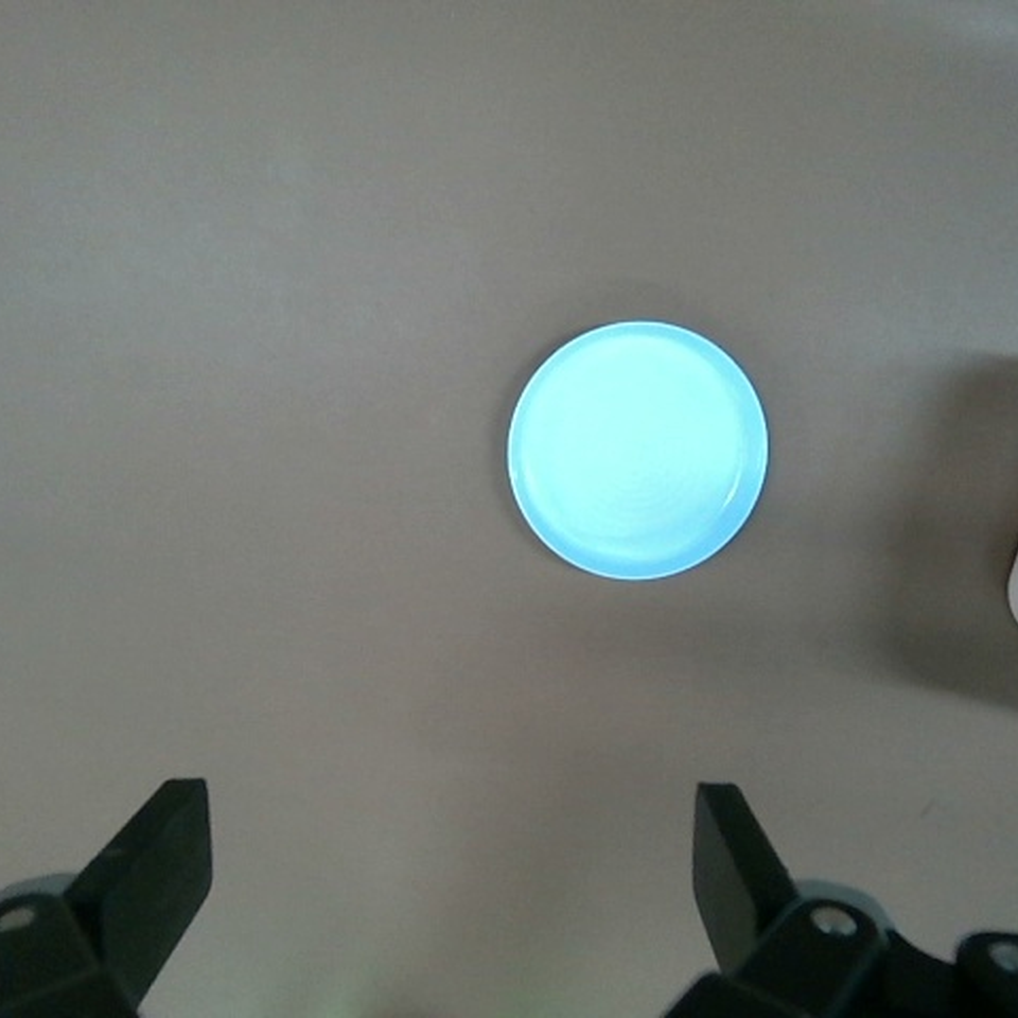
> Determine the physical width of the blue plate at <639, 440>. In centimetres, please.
~19 cm
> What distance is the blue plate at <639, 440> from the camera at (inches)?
~24 in
